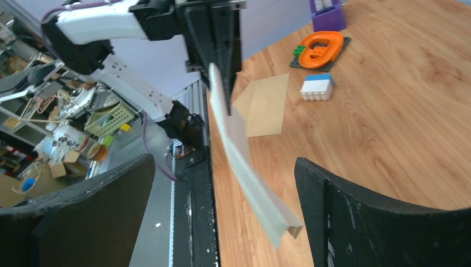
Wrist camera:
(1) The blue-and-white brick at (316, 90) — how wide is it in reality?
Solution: I'd estimate 7.1 cm.
